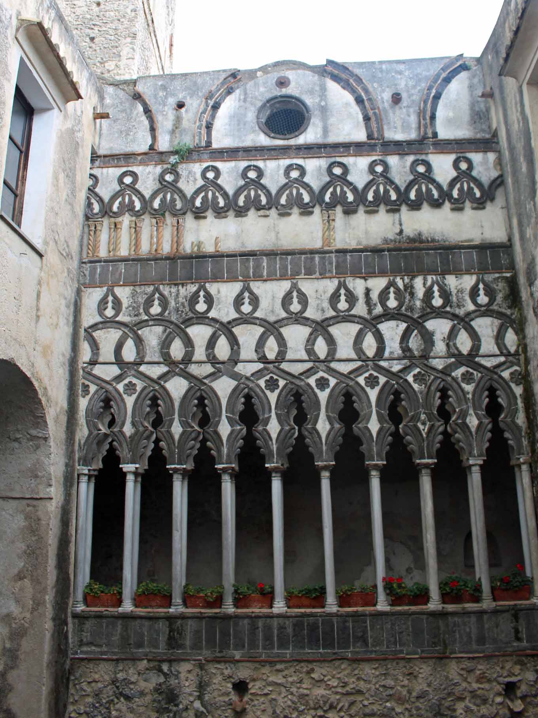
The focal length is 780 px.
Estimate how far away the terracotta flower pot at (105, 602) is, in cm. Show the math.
Edges: (85, 600), (120, 601)
Physical size ~ 37.4 cm
Apparent size = sqrt((120 - 85)**2 + (601 - 600)**2) = 35 px
Depth = focal length * physical size / apparent size = 780 * 37.4 / 35 = 833.5 cm
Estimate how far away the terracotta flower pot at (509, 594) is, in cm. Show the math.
Edges: (493, 595), (530, 592)
Physical size ~ 38.4 cm
Apparent size = sqrt((530 - 493)**2 + (595 - 592)**2) = 37 px
Depth = focal length * physical size / apparent size = 780 * 38.4 / 37 = 809.5 cm
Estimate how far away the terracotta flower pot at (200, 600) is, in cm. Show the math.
Edges: (185, 601), (221, 601)
Physical size ~ 38.4 cm
Apparent size = 221 - 185 = 36 px
Depth = focal length * physical size / apparent size = 780 * 38.4 / 36 = 832.0 cm
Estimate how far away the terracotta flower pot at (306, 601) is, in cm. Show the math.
Edges: (287, 602), (324, 602)
Physical size ~ 38.5 cm
Apparent size = 324 - 287 = 37 px
Depth = focal length * physical size / apparent size = 780 * 38.5 / 37 = 811.6 cm
